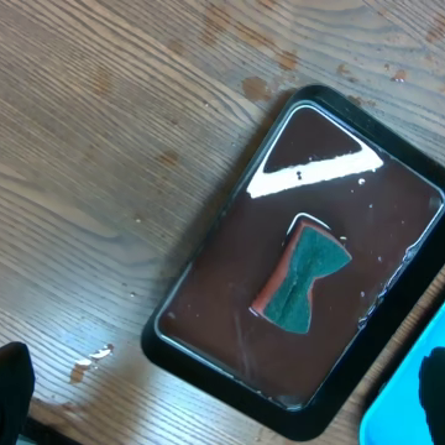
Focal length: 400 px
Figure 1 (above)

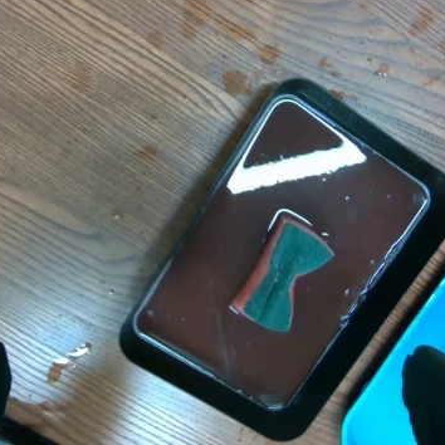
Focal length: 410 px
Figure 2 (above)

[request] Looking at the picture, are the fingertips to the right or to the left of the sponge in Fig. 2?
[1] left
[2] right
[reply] 1
